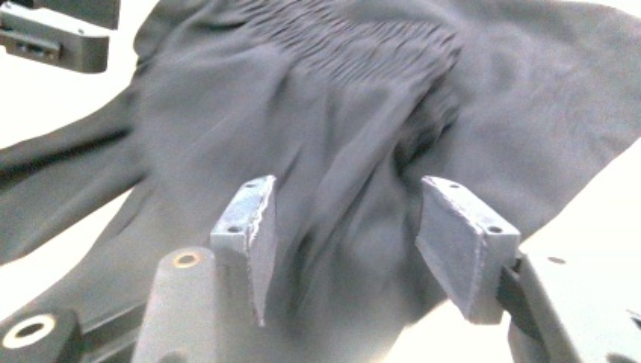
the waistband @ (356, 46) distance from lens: 242 millimetres.
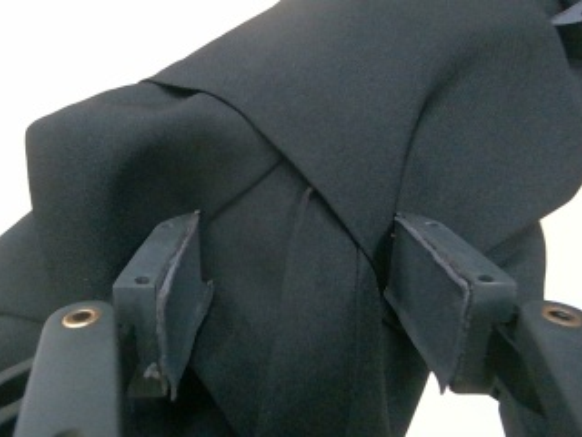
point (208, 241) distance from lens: 103 millimetres.
